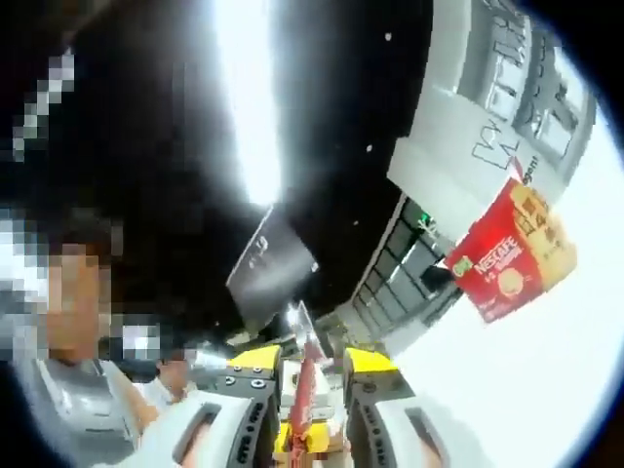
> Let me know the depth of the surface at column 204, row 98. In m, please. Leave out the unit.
1.11
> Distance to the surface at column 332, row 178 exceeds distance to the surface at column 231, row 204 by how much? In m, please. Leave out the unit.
0.49
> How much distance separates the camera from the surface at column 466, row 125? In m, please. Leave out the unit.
1.55
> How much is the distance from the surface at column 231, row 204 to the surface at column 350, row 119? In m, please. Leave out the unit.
1.61
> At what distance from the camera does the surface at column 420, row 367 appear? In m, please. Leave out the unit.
0.39
